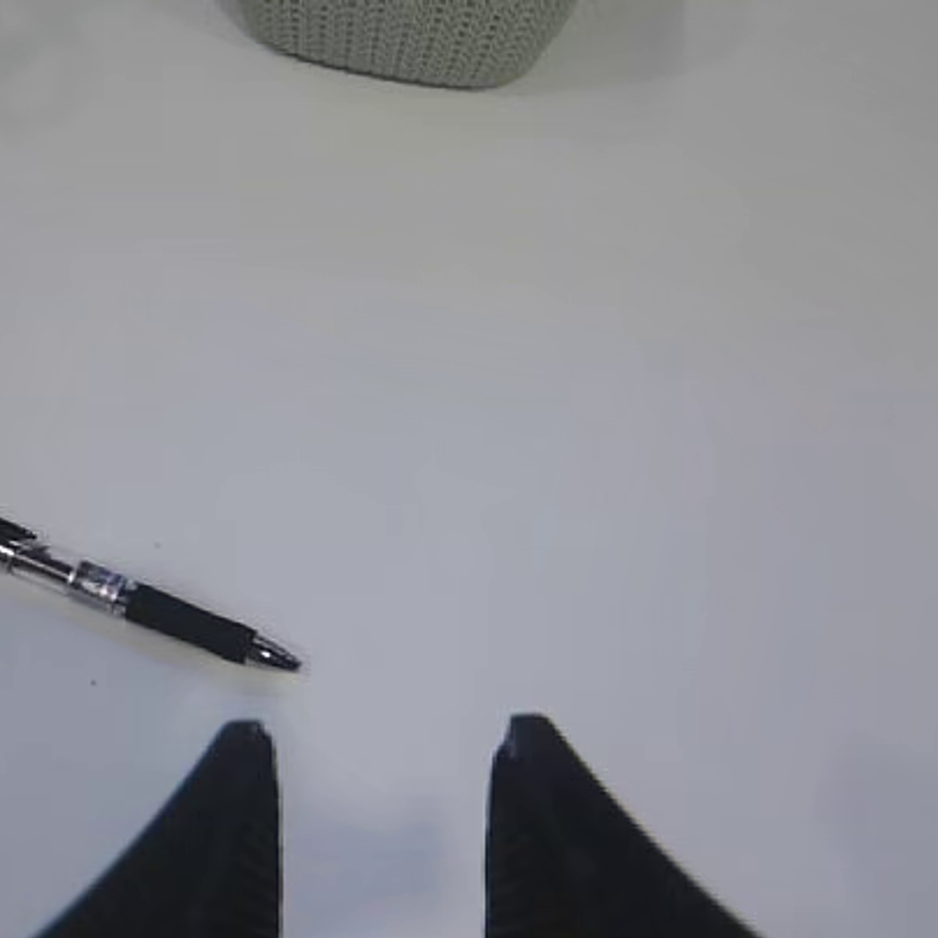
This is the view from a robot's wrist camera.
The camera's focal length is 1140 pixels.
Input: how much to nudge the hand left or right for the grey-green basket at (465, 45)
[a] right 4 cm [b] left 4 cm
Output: a
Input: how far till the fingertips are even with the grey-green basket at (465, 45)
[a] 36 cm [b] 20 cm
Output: a
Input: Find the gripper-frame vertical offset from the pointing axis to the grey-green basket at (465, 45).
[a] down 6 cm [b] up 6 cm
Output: b
